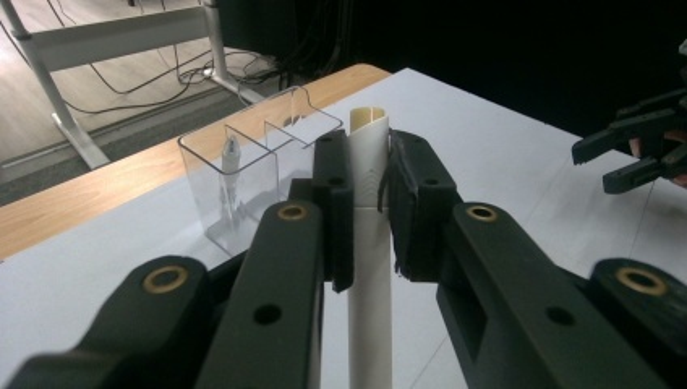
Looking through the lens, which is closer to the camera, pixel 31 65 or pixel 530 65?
pixel 530 65

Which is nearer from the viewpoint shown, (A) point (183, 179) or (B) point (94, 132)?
(A) point (183, 179)

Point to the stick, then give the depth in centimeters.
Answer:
[368,268], 11.2 centimeters

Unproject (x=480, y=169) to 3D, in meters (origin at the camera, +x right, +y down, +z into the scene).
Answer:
(0.167, -0.029, 0.421)

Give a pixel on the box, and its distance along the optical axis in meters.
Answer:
(245, 172), 0.237 meters

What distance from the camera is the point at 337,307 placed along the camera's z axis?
27.3 cm

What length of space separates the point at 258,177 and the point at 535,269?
0.694ft

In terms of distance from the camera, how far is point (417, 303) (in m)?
0.280

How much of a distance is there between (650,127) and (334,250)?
0.396m

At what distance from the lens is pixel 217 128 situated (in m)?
0.274

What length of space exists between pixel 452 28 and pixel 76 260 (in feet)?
4.430

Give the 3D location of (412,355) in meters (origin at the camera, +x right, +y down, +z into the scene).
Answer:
(0.050, 0.115, 0.249)

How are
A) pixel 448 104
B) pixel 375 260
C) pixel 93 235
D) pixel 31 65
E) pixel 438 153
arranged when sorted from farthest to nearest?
pixel 31 65, pixel 448 104, pixel 438 153, pixel 93 235, pixel 375 260

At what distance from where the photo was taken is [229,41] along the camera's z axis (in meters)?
2.001

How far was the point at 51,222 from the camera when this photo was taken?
33.8 cm

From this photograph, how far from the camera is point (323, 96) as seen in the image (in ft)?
1.882

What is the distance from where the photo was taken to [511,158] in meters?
0.446

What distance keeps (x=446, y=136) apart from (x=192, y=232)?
33.4 centimetres

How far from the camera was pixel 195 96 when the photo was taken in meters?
1.796
